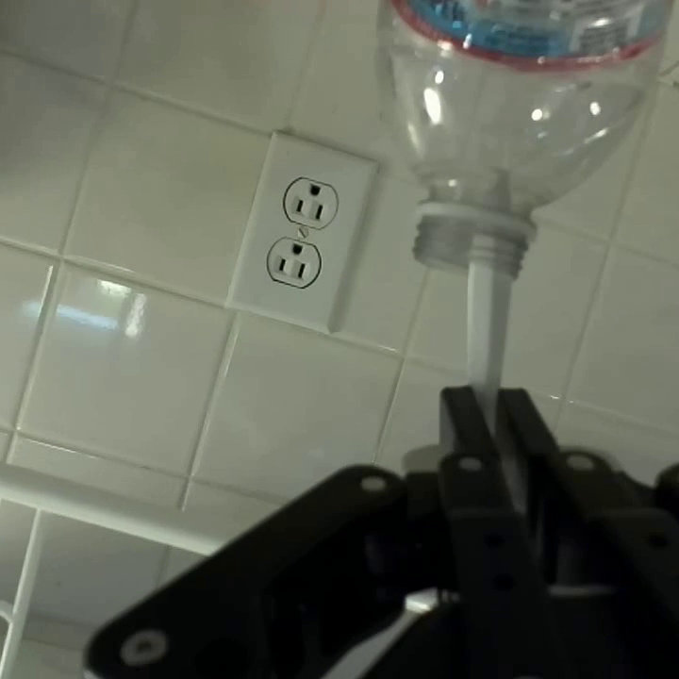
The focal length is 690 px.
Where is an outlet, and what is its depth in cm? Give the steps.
Pixel: (302, 231)
Edges: (281, 319), (328, 147)
Apparent size = sqrt((328 - 281)**2 + (319 - 147)**2) = 178 px
True size ~ 11.1 cm
Distance = focal length * true size / apparent size = 690 * 11.1 / 178 = 43.0 cm
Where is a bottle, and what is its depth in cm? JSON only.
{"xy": [507, 124], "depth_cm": 15.1}
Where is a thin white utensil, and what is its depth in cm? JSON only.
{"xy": [488, 322], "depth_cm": 16.5}
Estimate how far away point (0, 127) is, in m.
0.416
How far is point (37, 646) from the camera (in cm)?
42.7
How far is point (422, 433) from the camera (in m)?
0.451
